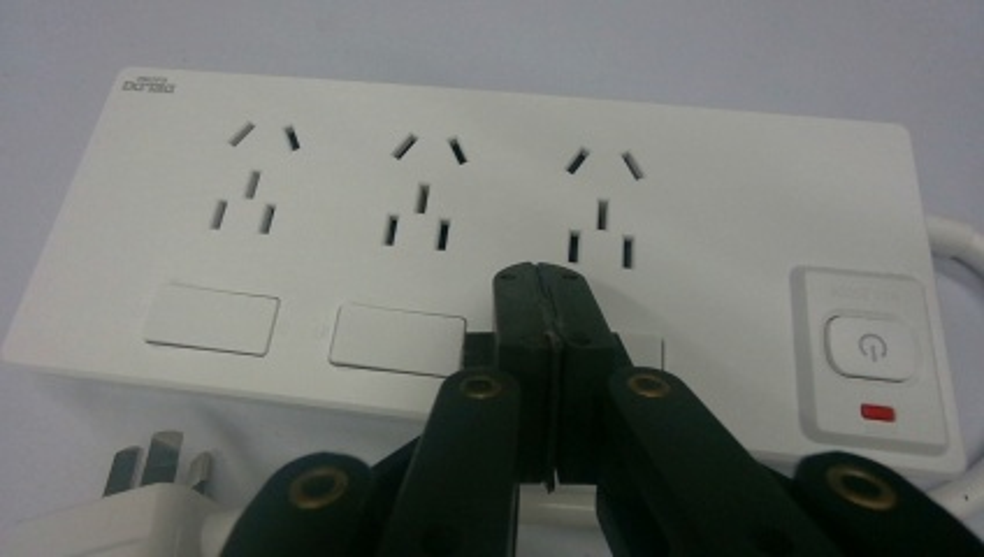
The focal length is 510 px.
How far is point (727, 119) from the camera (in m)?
0.13
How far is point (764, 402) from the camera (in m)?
0.10
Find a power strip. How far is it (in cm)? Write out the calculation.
Position in the image: (298, 214)
Endpoints: (57, 227), (936, 302)
Size in pixels = √((936 − 57)² + (302 − 227)²) = 882 px
True size ≈ 21.0 cm
Depth = focal length × true size / size in pixels = 510 × 21.0 / 882 = 12.1 cm
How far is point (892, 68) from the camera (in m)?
0.16
